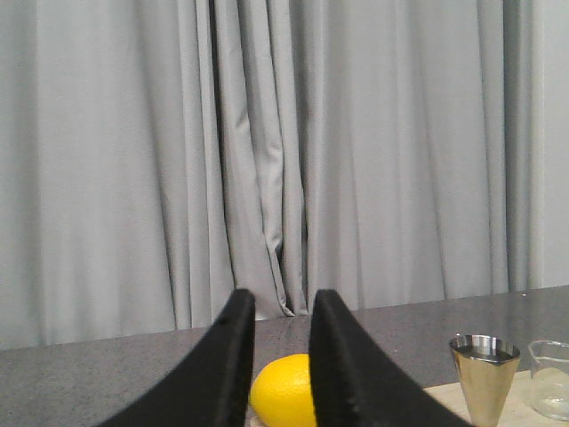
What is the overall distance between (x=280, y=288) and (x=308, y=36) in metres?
0.45

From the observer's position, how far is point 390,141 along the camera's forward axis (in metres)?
0.85

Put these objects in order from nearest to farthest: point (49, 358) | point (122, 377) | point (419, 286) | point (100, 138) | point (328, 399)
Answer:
1. point (328, 399)
2. point (122, 377)
3. point (49, 358)
4. point (100, 138)
5. point (419, 286)

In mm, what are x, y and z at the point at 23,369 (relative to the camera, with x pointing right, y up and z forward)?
(-351, -233, 593)

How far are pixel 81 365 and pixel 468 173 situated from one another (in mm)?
765

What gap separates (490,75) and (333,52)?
13.66 inches

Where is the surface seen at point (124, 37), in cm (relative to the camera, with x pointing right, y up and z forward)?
(-24.7, 24.2, 67.9)

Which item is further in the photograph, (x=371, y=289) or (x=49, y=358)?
(x=371, y=289)

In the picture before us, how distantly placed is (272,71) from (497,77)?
48.0 centimetres

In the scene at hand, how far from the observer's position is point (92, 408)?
0.49 meters

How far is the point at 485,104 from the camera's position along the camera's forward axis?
90.5 centimetres

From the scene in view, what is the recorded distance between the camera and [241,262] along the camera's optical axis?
761mm

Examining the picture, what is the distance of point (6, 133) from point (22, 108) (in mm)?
47

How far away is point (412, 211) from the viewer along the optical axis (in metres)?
0.85

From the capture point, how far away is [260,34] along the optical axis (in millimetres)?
740

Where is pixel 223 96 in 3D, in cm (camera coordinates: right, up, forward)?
(-10.2, 16.4, 72.6)

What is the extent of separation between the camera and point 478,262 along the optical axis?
2.972 feet

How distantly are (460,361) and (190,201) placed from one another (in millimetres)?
491

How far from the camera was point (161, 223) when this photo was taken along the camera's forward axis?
72.8cm

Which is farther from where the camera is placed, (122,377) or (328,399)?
(122,377)

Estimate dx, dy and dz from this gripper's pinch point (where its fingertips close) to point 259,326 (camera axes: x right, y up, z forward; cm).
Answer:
(-4.3, -18.7, 62.5)

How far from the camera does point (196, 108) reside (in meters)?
0.71

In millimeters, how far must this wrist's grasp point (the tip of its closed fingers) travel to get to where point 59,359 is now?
630

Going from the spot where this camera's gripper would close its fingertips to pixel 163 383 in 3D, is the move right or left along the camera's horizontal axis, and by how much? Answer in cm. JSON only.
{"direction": "left", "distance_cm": 1.9}

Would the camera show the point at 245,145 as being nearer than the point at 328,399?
No

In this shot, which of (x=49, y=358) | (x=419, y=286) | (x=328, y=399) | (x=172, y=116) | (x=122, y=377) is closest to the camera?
(x=328, y=399)

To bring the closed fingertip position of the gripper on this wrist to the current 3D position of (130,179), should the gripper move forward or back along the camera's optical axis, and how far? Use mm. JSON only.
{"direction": "forward", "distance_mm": 576}
